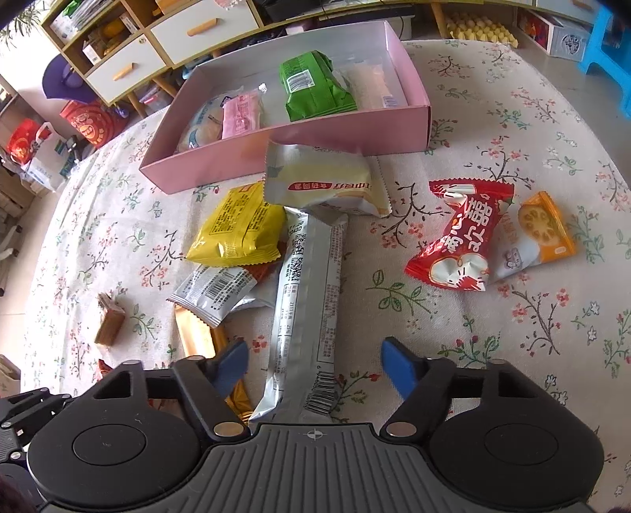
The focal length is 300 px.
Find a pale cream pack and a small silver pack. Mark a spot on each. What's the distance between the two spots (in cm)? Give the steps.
Pale cream pack: pixel (323, 183), depth ~ 18.6 cm
Small silver pack: pixel (215, 290), depth ~ 16.7 cm
Difference in the image plane ~ 9.4 cm
Depth difference = 18.6 - 16.7 = 1.9 cm
Distance = sqrt(difference in the image plane**2 + depth difference**2) = sqrt(9.4**2 + 1.9**2) = 9.6 cm
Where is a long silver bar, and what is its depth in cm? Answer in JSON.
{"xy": [308, 307], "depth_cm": 15.3}
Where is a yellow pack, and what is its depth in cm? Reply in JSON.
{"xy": [241, 227], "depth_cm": 17.0}
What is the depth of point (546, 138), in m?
0.179
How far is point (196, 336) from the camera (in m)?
0.182
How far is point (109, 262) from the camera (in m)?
0.254
